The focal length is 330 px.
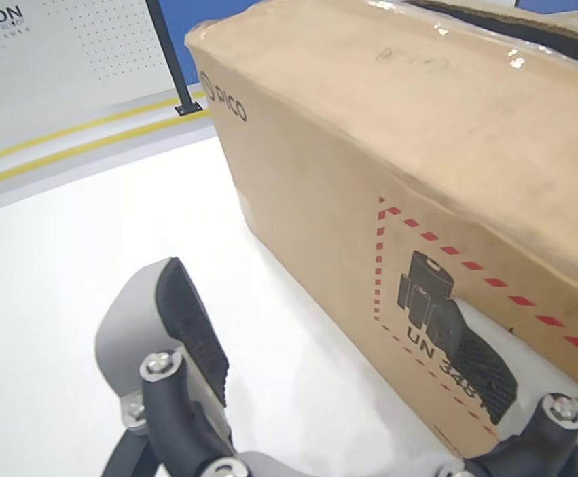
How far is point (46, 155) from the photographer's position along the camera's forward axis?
1.854m

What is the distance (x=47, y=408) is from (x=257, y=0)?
2227mm

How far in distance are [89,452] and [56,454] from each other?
2.3 centimetres

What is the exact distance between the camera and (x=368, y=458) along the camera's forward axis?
0.178 m

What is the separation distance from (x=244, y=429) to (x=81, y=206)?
0.334 meters

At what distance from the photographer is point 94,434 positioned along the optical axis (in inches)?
8.70

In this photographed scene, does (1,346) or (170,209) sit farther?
(170,209)

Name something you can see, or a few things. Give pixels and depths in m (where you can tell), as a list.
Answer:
- bare table (36, 247): 0.369 m
- box (477, 133)

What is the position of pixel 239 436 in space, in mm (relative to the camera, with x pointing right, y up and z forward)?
(-33, -126, 201)

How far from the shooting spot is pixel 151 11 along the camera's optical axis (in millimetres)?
1778

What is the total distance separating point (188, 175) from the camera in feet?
1.410

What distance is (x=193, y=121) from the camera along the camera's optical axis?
198.1 cm

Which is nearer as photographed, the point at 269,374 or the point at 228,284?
the point at 269,374

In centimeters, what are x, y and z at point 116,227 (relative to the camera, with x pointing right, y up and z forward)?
(-18.2, 1.1, 37.5)

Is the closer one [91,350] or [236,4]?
[91,350]

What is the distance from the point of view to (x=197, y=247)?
334 millimetres

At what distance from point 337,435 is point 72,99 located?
2.197 meters

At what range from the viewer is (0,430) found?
232 mm
